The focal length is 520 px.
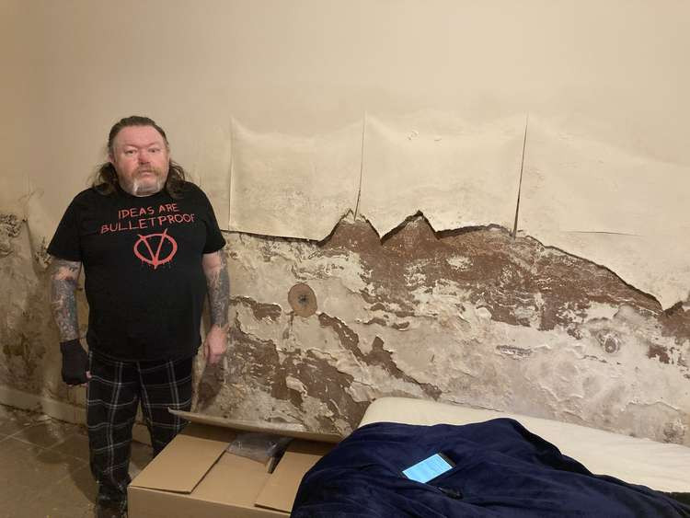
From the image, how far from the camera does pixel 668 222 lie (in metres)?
1.46

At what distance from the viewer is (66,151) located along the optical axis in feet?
6.87

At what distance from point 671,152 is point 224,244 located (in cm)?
143

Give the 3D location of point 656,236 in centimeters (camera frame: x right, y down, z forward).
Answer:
(89, -6, 148)

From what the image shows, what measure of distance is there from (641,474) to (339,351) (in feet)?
3.19

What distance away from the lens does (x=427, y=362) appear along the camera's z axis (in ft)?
5.78

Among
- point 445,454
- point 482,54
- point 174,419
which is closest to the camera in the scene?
point 445,454

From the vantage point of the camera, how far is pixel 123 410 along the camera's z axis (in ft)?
5.94

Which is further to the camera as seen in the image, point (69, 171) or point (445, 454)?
point (69, 171)

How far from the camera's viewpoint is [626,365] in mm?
1559

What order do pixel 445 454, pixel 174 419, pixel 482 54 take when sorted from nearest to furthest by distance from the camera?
pixel 445 454
pixel 482 54
pixel 174 419

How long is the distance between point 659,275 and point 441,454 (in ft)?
2.73

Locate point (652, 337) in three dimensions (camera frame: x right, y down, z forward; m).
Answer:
(0.91, 0.23, 1.53)

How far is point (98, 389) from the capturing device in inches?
70.2

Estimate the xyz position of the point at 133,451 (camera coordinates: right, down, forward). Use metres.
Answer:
(-0.92, 0.83, 2.24)

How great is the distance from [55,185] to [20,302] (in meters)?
0.60

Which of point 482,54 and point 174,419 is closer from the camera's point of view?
point 482,54

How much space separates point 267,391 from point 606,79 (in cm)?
156

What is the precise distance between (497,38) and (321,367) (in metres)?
1.24

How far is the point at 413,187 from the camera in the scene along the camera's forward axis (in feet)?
5.49

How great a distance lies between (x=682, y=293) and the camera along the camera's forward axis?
1481 millimetres

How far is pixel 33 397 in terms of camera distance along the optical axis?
2.43m
